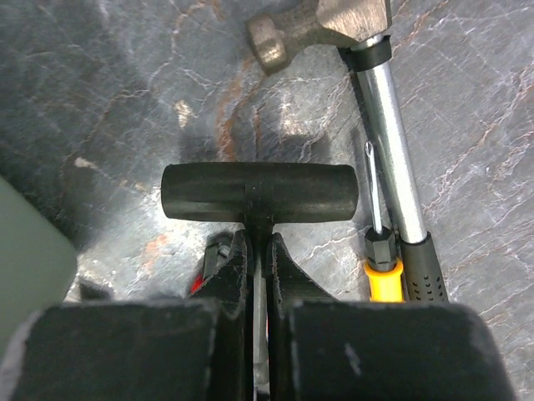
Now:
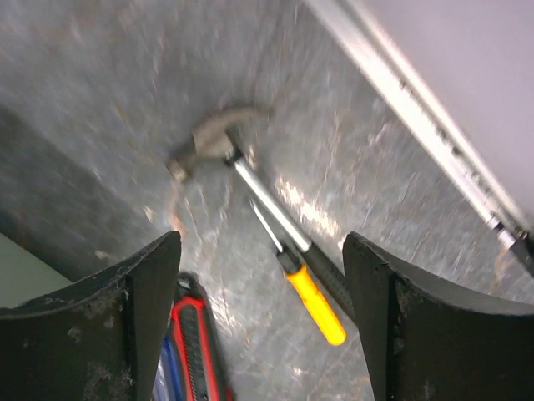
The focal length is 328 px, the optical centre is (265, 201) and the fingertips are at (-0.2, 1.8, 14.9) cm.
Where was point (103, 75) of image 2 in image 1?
out of view
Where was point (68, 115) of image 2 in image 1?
out of view
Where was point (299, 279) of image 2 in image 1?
[389, 280]
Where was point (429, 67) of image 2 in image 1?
out of view
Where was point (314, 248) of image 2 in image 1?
[428, 242]
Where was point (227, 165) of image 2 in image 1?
[348, 62]
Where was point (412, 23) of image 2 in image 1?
out of view
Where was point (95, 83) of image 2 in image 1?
out of view
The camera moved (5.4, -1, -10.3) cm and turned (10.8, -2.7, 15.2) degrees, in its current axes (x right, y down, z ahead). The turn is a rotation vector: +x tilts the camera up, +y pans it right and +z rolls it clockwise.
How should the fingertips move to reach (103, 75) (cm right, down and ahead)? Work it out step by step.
In image 1: out of view, so can't triangulate
Estimated depth ≈ 21.4 cm
Right of the camera ≈ -10.7 cm
Down from the camera ≈ -8.3 cm
Offset = (right, down, depth) - fingertips = (-10.7, -8.3, 21.4) - (-0.2, 1.8, 14.9) = (-10.5, -10.1, 6.5) cm
Would closing now pinch that exact spot? no
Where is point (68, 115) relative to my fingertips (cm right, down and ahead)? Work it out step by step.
In image 1: out of view, so can't triangulate
Estimated depth ≈ 21.7 cm
Right of the camera ≈ -13.2 cm
Down from the camera ≈ -5.8 cm
Offset = (right, down, depth) - fingertips = (-13.2, -5.8, 21.7) - (-0.2, 1.8, 14.9) = (-13.0, -7.6, 6.8) cm
Would closing now pinch that exact spot? no
